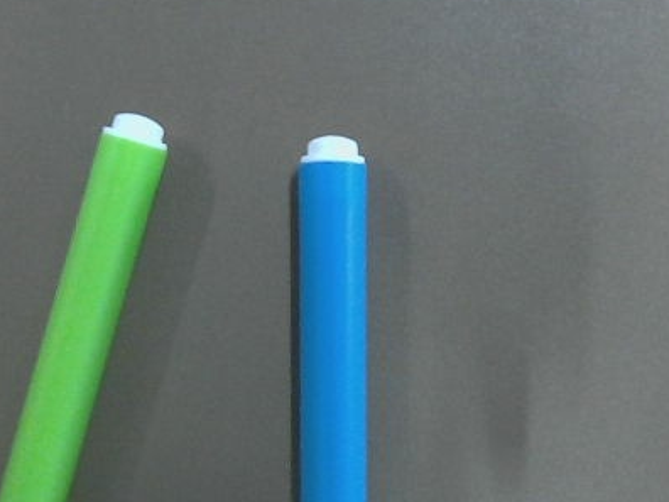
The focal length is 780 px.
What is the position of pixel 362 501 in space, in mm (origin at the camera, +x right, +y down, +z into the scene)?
(6, 58, 183)

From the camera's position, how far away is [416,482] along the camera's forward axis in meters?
0.192

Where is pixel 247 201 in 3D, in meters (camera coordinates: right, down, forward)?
(-0.021, -0.012, 0.191)

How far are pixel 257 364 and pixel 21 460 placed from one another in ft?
0.189

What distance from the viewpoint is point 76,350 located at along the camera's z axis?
178mm

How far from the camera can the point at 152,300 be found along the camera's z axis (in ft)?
0.629

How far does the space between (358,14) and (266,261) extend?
0.213ft

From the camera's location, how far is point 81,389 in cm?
18.1

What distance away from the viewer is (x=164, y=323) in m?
0.192

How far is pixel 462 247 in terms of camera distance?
0.191m

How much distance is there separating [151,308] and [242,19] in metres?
0.075

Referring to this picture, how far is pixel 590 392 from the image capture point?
191 millimetres

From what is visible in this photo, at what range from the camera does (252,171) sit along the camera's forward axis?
0.626ft

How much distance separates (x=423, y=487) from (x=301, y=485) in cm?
2.9

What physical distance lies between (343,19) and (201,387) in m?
0.097

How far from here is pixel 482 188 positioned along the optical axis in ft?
0.624

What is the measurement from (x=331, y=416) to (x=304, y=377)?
0.036 feet

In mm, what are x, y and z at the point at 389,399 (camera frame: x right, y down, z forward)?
(13, 36, 191)
